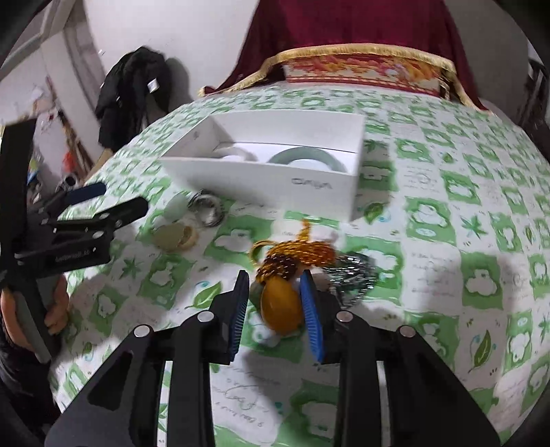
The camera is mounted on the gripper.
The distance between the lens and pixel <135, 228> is 19.2 cm.
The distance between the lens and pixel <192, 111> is 42.7 cm.
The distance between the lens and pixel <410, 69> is 29.7 cm.
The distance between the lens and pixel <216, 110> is 38.5 cm.
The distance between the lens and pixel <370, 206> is 15.2 cm.
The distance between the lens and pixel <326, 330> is 7.2 cm.
